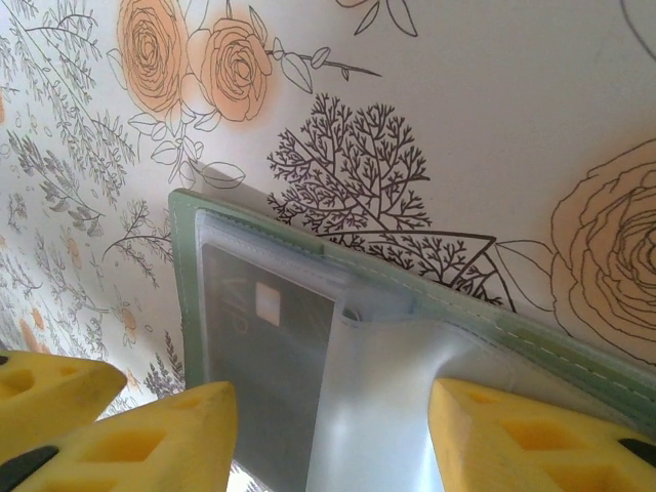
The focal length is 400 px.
**From where the camera stands, is the spot at (596, 74) or the spot at (130, 106) closer?
A: the spot at (130, 106)
B: the spot at (596, 74)**
B

**Which is more close to camera, the spot at (6, 280) or the spot at (150, 434)?
A: the spot at (6, 280)
B: the spot at (150, 434)**
B

**What's the front-to-back distance from the spot at (500, 432) to the spot at (205, 52), relative to the camera?
A: 5 cm
B: 2 cm**
A

**Let me know the depth of the spot at (533, 220).
A: 14 cm
B: 7 cm
C: 4 cm**
B

**distance from the spot at (596, 74) to the spot at (130, 106)?
A: 105 cm
B: 54 cm
C: 14 cm
D: 28 cm**
C

